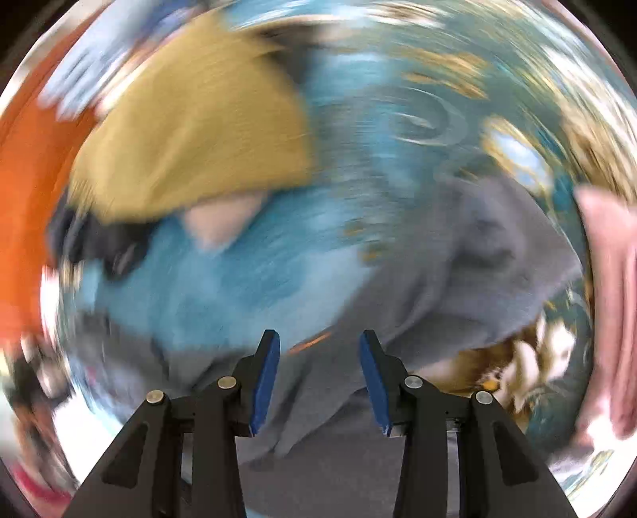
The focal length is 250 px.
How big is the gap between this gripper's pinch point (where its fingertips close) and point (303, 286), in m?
0.076

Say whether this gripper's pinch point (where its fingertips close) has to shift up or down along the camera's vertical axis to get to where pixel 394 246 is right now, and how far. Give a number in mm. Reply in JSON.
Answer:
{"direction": "up", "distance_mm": 57}

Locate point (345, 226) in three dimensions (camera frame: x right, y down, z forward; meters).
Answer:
(0.023, -0.038, 0.198)

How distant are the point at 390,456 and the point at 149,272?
353 millimetres

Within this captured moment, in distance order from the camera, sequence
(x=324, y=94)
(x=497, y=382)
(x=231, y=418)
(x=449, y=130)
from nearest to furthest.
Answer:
(x=231, y=418) → (x=497, y=382) → (x=449, y=130) → (x=324, y=94)

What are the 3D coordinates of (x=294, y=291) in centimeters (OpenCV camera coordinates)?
(-1.9, 1.5, 20.2)

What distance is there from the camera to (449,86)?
0.188 metres

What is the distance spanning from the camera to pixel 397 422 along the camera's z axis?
0.204 feet

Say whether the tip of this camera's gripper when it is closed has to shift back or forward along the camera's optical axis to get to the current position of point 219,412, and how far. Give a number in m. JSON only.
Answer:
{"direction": "back", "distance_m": 0.068}

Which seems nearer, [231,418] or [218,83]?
[231,418]

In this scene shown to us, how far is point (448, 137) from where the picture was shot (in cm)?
18.0

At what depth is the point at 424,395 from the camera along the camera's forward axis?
0.067 meters

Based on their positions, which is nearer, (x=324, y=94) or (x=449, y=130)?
(x=449, y=130)

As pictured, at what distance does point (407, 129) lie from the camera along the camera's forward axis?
0.641 feet

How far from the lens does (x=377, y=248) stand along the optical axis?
186 millimetres

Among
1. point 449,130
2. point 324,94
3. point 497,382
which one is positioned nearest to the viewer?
point 497,382

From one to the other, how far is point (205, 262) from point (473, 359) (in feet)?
0.866

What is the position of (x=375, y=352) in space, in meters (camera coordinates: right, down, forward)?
(0.024, 0.033, 0.096)

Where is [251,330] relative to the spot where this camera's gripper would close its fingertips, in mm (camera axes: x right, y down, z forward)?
(-60, 15, 80)

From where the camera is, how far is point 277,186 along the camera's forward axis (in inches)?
8.58

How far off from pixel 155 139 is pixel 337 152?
0.735 feet

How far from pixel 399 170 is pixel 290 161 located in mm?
100

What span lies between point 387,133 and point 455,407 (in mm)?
227

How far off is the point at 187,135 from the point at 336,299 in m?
0.237

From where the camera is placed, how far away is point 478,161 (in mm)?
167

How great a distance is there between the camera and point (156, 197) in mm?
249

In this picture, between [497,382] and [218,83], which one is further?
[218,83]
